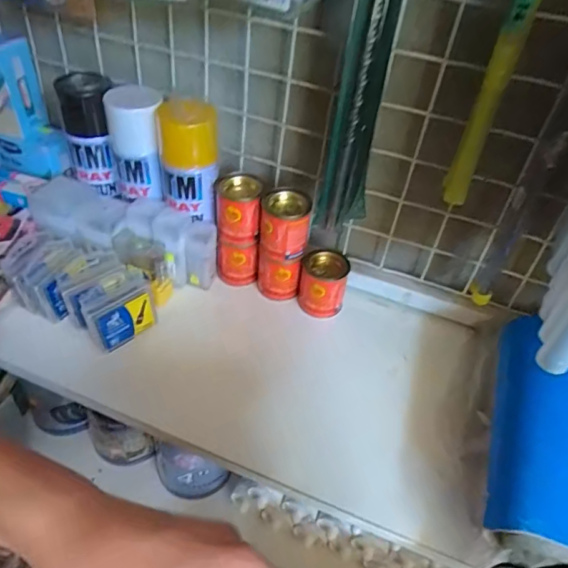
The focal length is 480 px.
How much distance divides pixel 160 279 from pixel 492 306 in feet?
1.32

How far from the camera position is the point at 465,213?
54.4 cm

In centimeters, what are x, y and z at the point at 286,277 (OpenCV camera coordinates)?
(0.3, -0.8, 57.7)

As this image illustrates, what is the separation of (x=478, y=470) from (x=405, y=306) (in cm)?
22.2

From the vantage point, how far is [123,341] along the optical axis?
53.2 cm

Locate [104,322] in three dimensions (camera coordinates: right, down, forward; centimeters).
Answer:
(-18.5, 4.0, 49.7)

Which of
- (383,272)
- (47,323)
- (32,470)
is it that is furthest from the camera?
(383,272)

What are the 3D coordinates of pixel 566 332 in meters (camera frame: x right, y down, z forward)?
(0.197, 0.034, 0.335)

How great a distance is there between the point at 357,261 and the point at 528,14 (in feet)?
1.06

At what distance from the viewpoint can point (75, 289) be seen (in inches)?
20.33

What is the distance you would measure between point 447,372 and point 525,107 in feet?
1.00

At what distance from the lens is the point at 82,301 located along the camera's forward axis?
506 mm

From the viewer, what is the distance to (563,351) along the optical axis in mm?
340

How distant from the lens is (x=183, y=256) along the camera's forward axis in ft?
1.88

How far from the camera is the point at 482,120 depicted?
422 millimetres

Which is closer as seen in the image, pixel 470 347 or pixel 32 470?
pixel 32 470

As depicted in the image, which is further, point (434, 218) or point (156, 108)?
point (434, 218)

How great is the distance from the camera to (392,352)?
605mm

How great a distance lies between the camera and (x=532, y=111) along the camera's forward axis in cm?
52.2

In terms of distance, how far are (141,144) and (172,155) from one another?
4.4 centimetres

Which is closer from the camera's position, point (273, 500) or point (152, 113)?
point (152, 113)

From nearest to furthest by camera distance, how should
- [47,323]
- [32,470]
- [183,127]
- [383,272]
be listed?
[32,470], [183,127], [47,323], [383,272]

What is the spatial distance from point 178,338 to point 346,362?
0.683 feet
